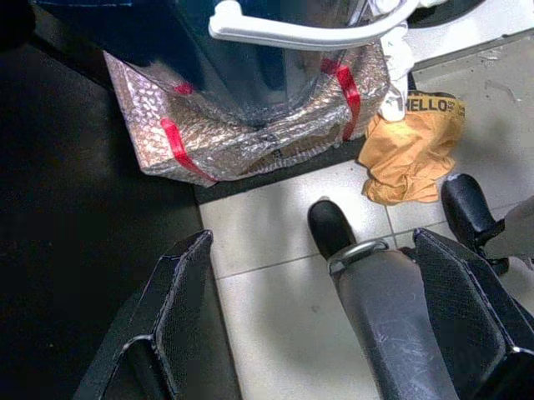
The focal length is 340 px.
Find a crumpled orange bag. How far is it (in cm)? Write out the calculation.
Pixel: (413, 146)
Opposite edges: (395, 203), (424, 92)
Apparent span = sqrt((424 - 395)^2 + (203 - 92)^2) = 115 px
Real span ≈ 20.0 cm
Depth = focal length * real span / apparent span = 340 * 20.0 / 115 = 59.1 cm
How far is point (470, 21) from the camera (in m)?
0.587
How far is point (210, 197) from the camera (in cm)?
66.5
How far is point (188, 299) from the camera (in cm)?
8.9
